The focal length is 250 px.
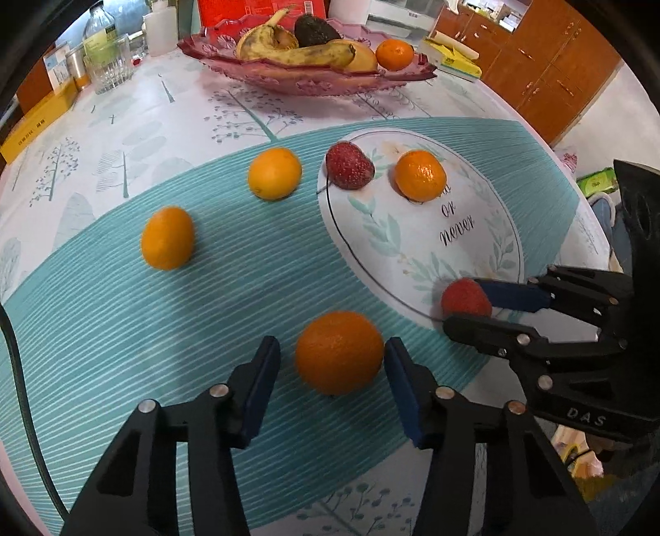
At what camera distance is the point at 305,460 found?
106mm

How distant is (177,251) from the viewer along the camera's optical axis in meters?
0.113

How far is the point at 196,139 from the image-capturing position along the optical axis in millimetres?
168

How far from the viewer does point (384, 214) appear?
172mm

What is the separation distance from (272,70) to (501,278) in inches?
9.28

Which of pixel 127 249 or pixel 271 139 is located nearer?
pixel 127 249

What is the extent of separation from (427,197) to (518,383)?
16.1 centimetres

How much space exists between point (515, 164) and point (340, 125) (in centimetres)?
26.9

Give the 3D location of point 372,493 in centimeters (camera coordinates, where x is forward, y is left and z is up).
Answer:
(10.3, -2.5, -12.0)

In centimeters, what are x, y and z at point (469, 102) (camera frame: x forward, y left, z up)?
(32.4, -25.6, 32.3)

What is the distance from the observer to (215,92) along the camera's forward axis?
0.200 m

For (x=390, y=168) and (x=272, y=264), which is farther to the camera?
(x=390, y=168)

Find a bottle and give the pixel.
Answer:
(96,31)

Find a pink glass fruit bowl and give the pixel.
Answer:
(314, 81)

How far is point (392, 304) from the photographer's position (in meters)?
0.148

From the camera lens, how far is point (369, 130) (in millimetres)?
210

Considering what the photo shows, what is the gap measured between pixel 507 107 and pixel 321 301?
2.262 feet

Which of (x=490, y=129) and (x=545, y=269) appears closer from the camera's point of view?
(x=545, y=269)

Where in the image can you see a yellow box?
[36, 118]

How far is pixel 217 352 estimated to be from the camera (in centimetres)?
11.9
